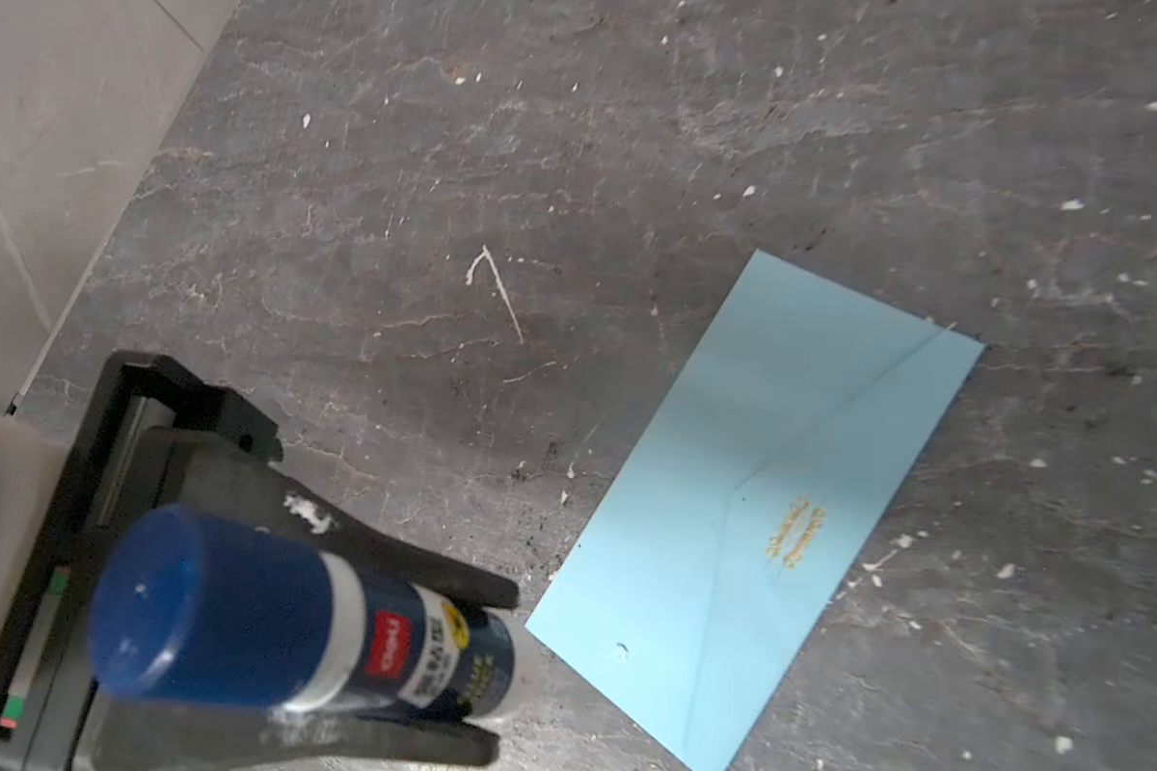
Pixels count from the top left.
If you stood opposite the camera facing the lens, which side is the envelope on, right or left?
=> left
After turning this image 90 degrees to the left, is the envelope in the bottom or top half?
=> top
